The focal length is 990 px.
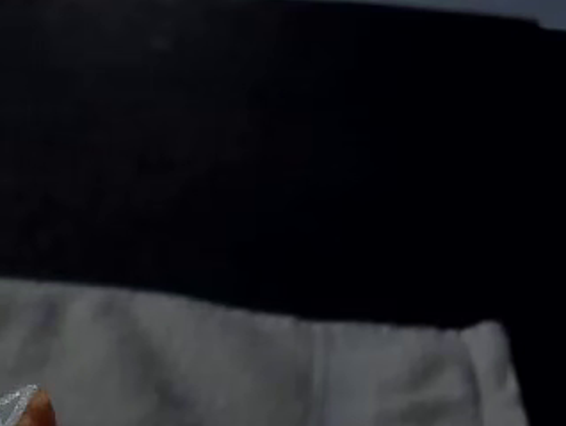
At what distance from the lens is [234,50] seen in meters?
0.779

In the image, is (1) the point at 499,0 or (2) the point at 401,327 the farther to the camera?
(1) the point at 499,0

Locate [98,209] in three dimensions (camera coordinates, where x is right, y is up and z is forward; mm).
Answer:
(-104, 3, 541)

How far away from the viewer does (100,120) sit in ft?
2.128

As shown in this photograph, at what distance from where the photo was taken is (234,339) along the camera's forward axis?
1.397 ft

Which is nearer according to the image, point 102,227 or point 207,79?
point 102,227

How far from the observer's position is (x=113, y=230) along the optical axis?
20.51 inches

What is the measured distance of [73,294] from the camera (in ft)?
1.479

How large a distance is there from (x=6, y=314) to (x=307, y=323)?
0.142 meters

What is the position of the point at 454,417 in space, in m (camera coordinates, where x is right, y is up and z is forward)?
(0.069, -0.083, 0.386)

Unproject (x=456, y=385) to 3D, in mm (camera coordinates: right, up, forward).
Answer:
(72, -73, 404)

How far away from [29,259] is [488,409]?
24.6 cm

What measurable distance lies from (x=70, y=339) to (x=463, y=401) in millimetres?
172

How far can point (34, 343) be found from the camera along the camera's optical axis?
0.420 metres

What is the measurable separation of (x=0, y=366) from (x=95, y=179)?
18.7cm

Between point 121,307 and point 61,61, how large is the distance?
0.363 metres

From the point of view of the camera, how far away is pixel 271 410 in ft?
1.266

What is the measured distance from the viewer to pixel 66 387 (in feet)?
1.277

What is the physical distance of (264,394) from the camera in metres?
0.395

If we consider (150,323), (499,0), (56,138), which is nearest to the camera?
(150,323)

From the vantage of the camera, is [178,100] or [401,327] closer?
[401,327]

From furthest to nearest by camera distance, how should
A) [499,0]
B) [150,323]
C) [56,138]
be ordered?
[499,0] > [56,138] > [150,323]
